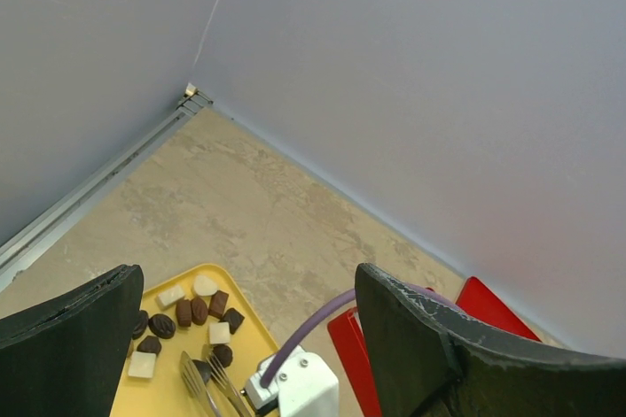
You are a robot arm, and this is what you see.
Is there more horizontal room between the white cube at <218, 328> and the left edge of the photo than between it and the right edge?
no
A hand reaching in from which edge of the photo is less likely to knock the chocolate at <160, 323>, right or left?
right
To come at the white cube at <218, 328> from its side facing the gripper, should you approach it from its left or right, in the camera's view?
right
